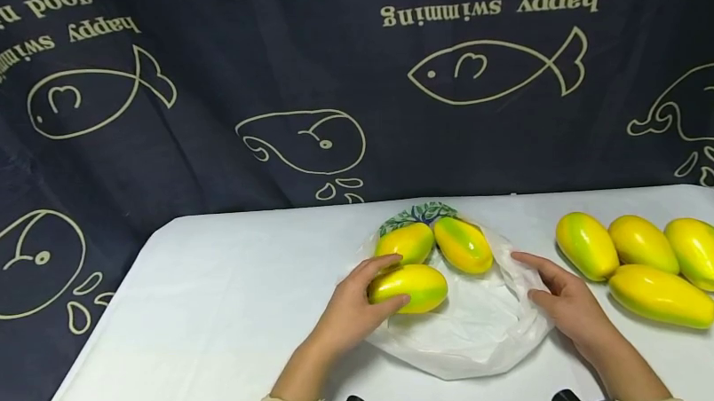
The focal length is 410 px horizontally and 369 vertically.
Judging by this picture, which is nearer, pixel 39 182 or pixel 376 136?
pixel 39 182

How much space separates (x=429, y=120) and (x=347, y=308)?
0.321 meters

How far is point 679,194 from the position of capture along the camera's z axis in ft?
2.287

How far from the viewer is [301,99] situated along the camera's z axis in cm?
58.8

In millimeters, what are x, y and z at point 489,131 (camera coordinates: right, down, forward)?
(206, -120, 632)

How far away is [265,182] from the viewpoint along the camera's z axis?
2.422ft

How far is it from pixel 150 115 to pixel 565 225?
67.2 centimetres

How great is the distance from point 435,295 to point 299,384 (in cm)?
21.2

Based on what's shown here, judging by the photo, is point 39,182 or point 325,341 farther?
point 39,182

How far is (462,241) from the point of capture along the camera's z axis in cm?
60.7

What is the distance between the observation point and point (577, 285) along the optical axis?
19.87 inches

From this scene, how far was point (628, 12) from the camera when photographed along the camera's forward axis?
0.462 m

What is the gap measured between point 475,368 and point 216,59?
54.3 cm

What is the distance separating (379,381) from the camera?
0.519 m

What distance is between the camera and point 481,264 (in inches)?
23.13

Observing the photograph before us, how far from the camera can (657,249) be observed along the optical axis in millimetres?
559

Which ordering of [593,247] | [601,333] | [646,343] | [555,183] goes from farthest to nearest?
[555,183]
[593,247]
[646,343]
[601,333]

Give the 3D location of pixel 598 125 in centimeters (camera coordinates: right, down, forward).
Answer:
(36.5, -12.7, 60.9)

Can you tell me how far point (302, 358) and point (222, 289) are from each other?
0.784 feet

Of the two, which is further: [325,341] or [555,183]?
[555,183]

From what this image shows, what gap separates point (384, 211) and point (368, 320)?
0.311m

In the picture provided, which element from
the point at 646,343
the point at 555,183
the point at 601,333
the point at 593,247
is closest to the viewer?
the point at 601,333

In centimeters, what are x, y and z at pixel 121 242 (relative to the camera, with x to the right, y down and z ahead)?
(-39.0, 7.7, 71.1)
